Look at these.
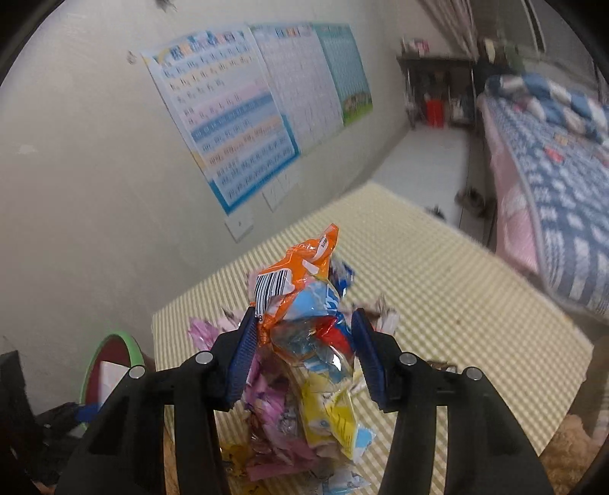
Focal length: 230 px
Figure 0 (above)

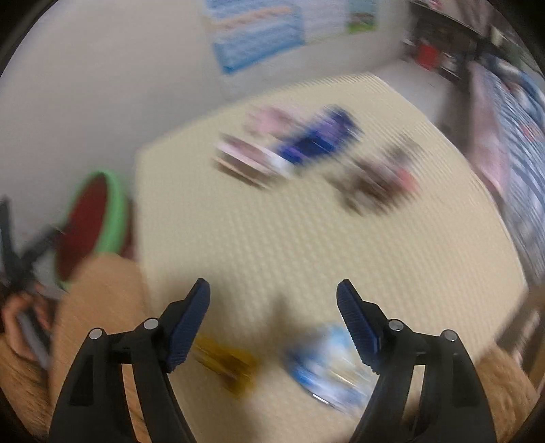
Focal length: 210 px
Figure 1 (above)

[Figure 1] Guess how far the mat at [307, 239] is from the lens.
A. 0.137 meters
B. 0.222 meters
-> B
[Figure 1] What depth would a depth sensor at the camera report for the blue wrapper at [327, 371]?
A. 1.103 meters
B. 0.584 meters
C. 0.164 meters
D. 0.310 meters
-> C
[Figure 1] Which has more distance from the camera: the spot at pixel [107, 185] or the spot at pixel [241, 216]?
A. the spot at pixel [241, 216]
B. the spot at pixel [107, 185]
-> B
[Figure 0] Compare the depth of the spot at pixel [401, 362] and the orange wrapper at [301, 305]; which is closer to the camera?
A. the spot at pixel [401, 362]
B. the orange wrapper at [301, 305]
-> A
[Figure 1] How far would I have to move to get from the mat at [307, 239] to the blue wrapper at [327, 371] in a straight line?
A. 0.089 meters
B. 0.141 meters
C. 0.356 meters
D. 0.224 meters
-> B
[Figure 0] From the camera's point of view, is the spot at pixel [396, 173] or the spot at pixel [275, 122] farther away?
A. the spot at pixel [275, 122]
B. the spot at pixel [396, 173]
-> B
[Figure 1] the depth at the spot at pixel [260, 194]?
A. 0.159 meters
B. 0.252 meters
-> B
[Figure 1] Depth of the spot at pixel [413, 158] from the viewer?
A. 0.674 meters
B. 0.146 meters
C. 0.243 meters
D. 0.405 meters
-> C
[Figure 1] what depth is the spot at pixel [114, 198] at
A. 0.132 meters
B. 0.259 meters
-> B
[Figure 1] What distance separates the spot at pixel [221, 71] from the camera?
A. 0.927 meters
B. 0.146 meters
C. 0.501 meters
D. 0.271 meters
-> C
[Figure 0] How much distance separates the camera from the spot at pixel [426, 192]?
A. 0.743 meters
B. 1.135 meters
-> B
